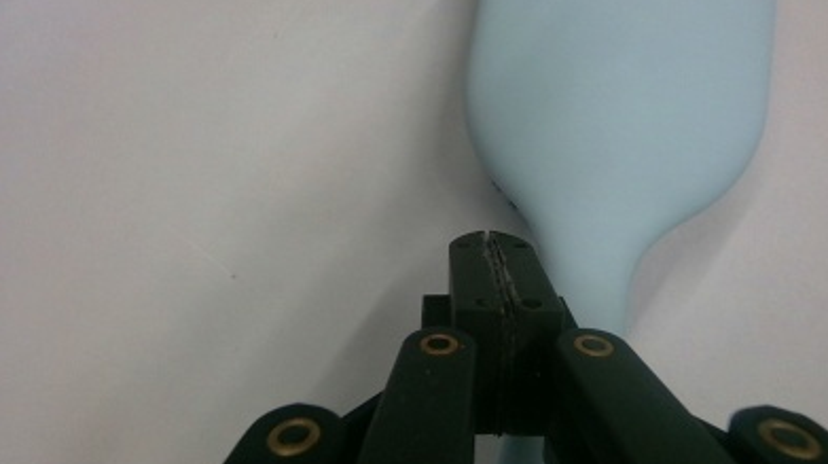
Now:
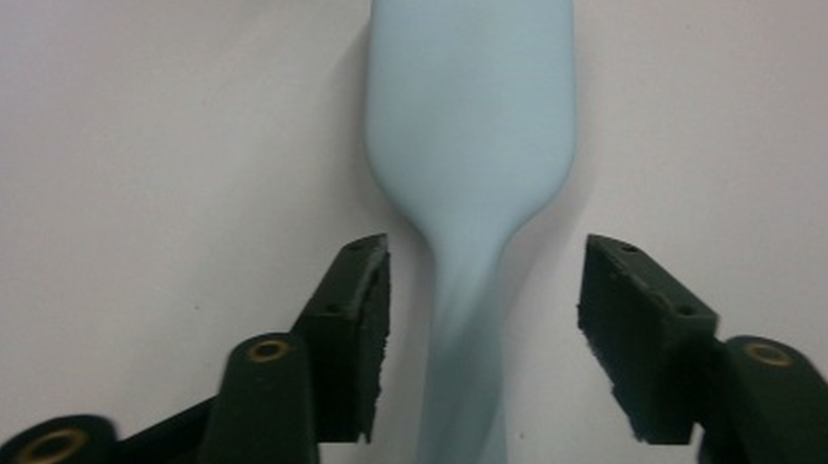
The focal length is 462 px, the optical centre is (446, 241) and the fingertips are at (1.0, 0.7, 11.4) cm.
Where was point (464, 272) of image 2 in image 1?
[589, 287]
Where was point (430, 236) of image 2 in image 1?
[545, 238]
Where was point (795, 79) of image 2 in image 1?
out of view
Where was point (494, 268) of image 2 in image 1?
[629, 285]
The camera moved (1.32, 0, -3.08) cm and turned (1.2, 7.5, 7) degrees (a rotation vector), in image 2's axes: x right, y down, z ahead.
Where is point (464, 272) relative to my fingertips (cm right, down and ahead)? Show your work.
In image 1: (589, 287)
Lens distortion: small
Without the rotation = (589, 287) rotated by (-1.2, -7.5, -7) degrees = (530, 282)
Parallax in x = 530 - 464 = 66 px
Pixels from centre = 530 - 446 = 84 px
Depth = (focal length × move right - pixels from centre × move ahead) / parallax = (462 × 1.32 - 84 × (-3.08)) / 66 = (609.84 - (-258.72)) / 66 = 868.56 / 66 = 13.2 cm
Right of the camera = (x - centre x) × depth / focal length = (464 - 446) × 13.2 / 462 = 0.5 cm
Down from the camera = (y - centre y) × depth / focal length = (272 - 241) × 13.2 / 462 = 0.9 cm
Offset = (right, down, depth) - fingertips = (0.5, 0.9, 13.2) - (1.0, 0.7, 11.4) = (-0.5, 0.2, 1.8) cm
Between the fingers? no
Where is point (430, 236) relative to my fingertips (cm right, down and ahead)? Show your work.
In image 1: (545, 238)
Lens distortion: small
Without the rotation = (545, 238) rotated by (-1.2, -7.5, -7) degrees = (483, 239)
Parallax in x = 483 - 430 = 53 px
Pixels from centre = 483 - 446 = 37 px
Depth = (focal length × move right - pixels from centre × move ahead) / parallax = (462 × 1.32 - 37 × (-3.08)) / 53 = (609.84 - (-113.96)) / 53 = 723.8 / 53 = 13.7 cm
Right of the camera = (x - centre x) × depth / focal length = (430 - 446) × 13.7 / 462 = -0.5 cm
Down from the camera = (y - centre y) × depth / focal length = (236 - 241) × 13.7 / 462 = -0.1 cm
Offset = (right, down, depth) - fingertips = (-0.5, -0.1, 13.7) - (1.0, 0.7, 11.4) = (-1.5, -0.8, 2.3) cm
Between the fingers? no
